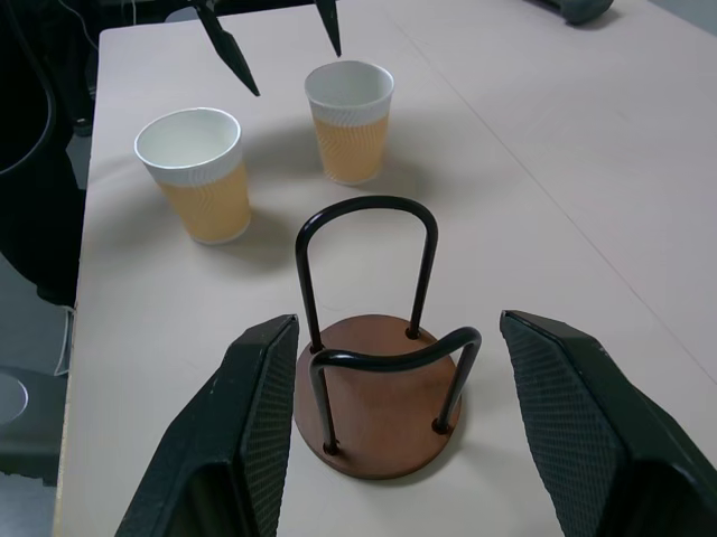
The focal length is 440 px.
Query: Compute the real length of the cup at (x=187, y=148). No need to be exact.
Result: 10cm
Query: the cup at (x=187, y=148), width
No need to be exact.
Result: 6cm
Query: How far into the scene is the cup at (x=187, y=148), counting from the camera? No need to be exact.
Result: 34cm
